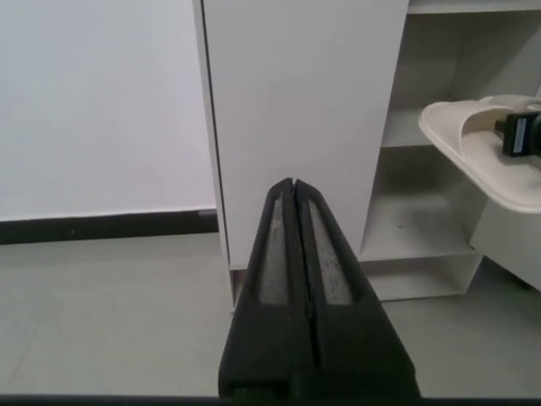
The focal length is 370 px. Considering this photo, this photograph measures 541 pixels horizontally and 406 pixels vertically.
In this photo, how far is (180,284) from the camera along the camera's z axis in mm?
691

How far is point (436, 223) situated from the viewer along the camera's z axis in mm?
656

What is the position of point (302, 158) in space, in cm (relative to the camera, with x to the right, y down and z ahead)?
(4.0, -5.7, 47.4)

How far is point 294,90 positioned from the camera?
420mm

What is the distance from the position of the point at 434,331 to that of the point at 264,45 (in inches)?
21.42

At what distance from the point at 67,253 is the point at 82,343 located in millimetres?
218

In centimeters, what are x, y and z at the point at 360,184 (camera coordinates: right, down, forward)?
(12.2, -2.5, 50.9)

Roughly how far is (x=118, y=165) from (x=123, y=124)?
0.08m

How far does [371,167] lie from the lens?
0.49 metres

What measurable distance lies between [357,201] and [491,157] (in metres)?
0.19

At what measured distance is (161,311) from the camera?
0.65 m

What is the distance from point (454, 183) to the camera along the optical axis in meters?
0.67

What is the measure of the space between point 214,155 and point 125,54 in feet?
0.93

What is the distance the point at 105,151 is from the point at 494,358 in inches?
30.00

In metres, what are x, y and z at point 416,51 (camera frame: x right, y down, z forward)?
(0.247, -0.258, 0.631)

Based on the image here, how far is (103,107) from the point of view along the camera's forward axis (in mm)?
634

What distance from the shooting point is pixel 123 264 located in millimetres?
723

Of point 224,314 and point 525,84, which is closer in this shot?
point 525,84

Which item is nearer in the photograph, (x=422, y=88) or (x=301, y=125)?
(x=301, y=125)

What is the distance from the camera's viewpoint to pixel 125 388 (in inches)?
21.54

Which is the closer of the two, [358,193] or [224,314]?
[358,193]
